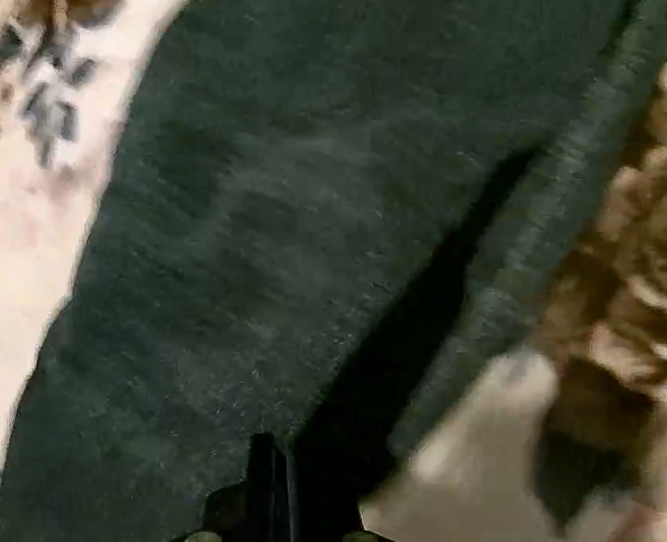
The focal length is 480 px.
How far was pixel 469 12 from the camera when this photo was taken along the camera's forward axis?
0.11m

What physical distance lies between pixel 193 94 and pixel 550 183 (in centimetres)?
11.1

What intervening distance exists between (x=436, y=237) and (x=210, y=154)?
73mm

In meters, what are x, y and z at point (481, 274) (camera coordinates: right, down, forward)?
(0.036, 0.000, 0.114)

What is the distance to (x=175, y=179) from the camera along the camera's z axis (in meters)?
0.15

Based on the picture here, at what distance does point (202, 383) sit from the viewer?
143mm

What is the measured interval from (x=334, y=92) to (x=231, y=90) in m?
0.04

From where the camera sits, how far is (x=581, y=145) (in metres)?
0.10

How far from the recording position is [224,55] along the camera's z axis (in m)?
0.14

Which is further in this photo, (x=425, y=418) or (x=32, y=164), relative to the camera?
(x=32, y=164)

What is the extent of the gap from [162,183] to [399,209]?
0.08 m

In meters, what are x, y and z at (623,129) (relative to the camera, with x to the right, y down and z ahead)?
(0.070, -0.035, 0.096)

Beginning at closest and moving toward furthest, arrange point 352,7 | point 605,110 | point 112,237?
point 605,110, point 352,7, point 112,237

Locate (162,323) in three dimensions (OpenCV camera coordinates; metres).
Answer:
(-0.056, 0.016, 0.148)

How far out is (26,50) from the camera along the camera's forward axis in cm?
20.4

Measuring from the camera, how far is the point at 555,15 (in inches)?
3.99

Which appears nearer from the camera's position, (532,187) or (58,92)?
(532,187)

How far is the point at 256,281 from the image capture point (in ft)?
0.44

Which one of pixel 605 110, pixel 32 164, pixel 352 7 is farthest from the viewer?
pixel 32 164

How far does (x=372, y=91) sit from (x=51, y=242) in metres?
0.16

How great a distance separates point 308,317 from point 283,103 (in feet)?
0.20

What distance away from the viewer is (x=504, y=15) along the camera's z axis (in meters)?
0.11

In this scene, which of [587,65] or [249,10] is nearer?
[587,65]
